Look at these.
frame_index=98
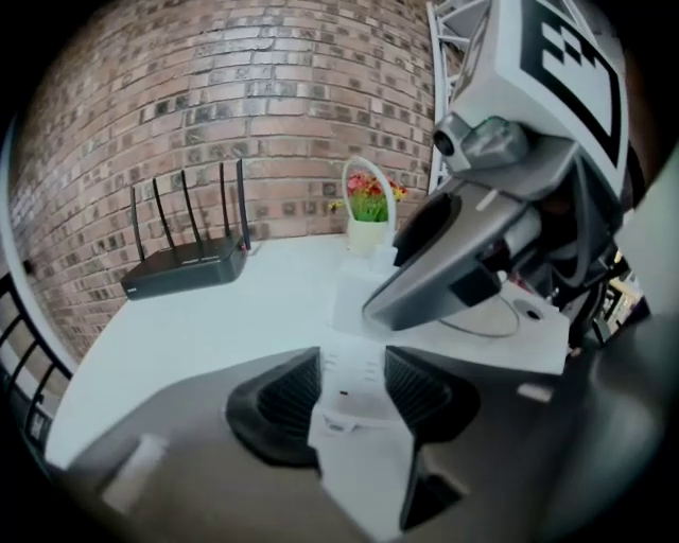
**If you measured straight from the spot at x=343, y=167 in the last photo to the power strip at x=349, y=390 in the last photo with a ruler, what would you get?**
524 millimeters

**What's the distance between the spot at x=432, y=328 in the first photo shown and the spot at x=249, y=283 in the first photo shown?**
275 millimeters

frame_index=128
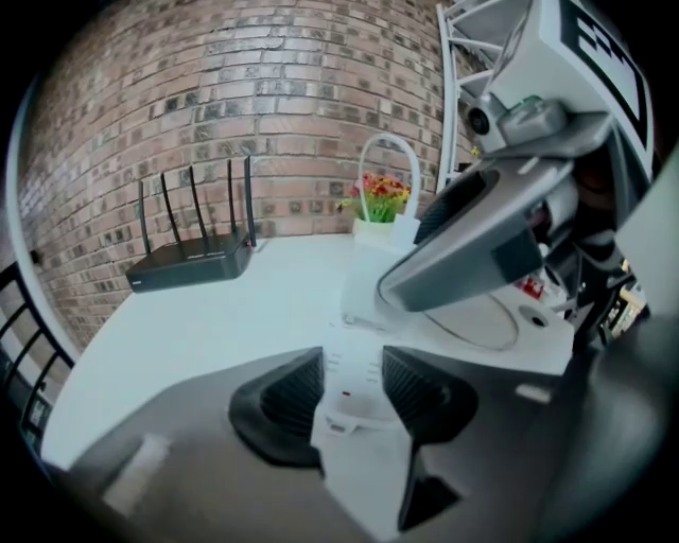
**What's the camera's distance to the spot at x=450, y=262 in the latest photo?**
54 millimeters

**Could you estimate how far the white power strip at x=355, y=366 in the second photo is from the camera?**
126 millimeters

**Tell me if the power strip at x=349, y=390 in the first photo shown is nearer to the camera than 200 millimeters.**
yes

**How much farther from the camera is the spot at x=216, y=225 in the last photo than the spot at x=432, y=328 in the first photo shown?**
211 millimeters

